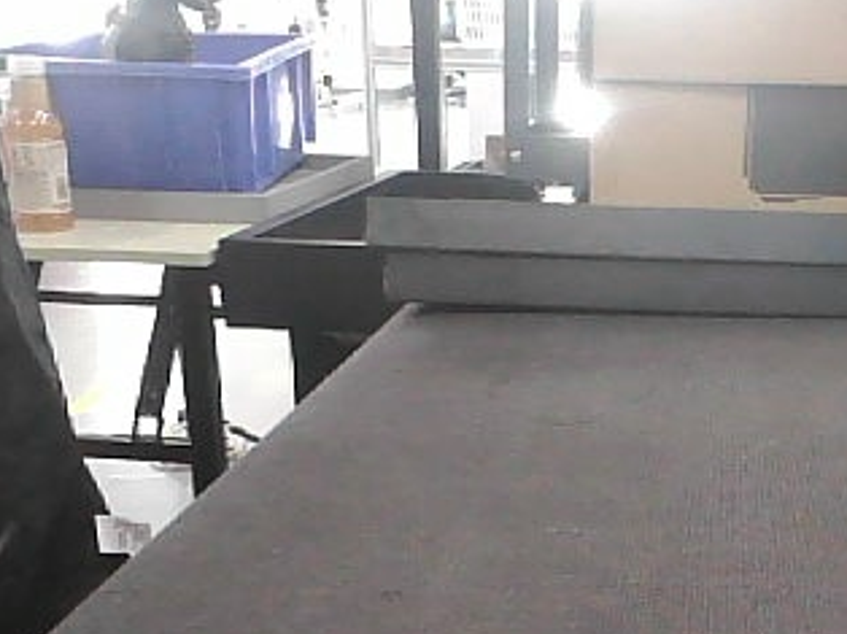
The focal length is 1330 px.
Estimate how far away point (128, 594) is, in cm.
53.7
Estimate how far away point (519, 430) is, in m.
0.730
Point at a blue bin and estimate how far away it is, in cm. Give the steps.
Location: (222, 122)
Edges: (160, 63), (160, 190)
Size in the image = 190 - 63 = 127 px
True size ≈ 12.2 cm
Depth = focal length × true size / size in the image = 1330 × 12.2 / 127 = 127.8 cm
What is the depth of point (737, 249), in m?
0.958
